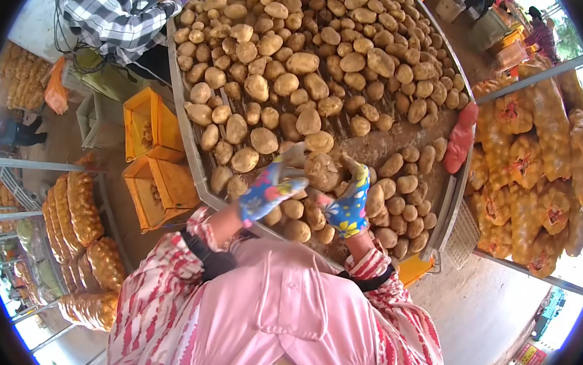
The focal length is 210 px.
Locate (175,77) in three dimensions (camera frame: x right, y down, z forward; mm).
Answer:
(-338, -297, 472)

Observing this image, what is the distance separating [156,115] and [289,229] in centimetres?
73.0

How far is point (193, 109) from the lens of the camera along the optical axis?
47.9 centimetres

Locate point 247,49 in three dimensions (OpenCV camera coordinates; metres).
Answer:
(-0.113, -0.337, 0.443)

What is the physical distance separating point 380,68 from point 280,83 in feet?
0.90

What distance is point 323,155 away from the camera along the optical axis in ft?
1.06

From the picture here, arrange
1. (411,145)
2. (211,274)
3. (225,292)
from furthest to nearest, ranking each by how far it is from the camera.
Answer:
(411,145), (211,274), (225,292)

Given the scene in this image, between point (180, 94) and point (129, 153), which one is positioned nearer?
point (180, 94)

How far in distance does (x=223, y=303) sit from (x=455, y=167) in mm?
769

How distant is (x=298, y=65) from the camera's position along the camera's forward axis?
0.49 meters

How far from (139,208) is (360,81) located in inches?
39.77

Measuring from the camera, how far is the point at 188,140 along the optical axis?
0.49 metres

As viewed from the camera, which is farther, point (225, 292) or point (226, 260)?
point (226, 260)

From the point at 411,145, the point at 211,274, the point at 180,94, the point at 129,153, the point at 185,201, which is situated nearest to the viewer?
the point at 211,274

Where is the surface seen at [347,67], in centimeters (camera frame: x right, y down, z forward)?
(14.9, -30.7, 47.9)

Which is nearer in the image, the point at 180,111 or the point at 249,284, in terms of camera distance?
the point at 249,284

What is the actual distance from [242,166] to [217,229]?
21.8 centimetres

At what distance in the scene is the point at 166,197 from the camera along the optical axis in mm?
733

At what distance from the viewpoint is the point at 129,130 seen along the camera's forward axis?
0.74 meters

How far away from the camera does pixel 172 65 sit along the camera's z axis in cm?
47.2

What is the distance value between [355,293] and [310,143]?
355mm

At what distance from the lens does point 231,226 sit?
327 mm

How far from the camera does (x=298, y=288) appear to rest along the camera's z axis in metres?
0.26
